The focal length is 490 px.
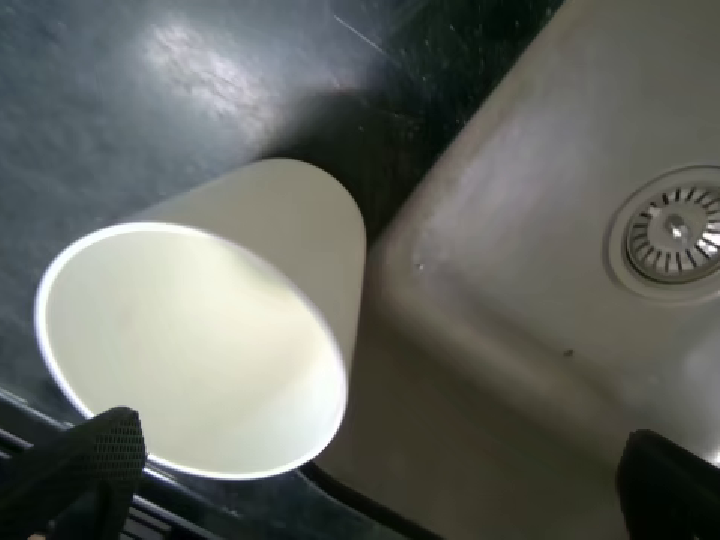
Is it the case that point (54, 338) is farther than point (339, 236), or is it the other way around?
point (339, 236)

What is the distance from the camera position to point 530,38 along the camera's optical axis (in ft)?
0.481

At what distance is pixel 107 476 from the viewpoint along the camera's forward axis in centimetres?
8.8

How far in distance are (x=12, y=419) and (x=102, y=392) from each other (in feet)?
0.633

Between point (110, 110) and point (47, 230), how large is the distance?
64 mm

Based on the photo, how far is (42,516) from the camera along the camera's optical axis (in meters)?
0.071

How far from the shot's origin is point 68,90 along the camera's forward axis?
0.575 feet

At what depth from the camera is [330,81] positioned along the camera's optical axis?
16.0cm

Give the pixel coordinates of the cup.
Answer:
(203, 324)

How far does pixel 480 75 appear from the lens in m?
0.154

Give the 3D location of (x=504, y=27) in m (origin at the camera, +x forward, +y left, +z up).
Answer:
(0.146, -0.044, 0.073)

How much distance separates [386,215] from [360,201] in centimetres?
1.1

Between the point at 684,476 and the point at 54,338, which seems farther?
the point at 54,338

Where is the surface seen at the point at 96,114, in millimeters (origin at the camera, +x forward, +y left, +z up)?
(178, 93, 55)

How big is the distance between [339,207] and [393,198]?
32 millimetres

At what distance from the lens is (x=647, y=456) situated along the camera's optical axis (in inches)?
3.40

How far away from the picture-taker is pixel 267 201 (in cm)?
12.2

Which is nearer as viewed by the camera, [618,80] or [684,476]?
[684,476]
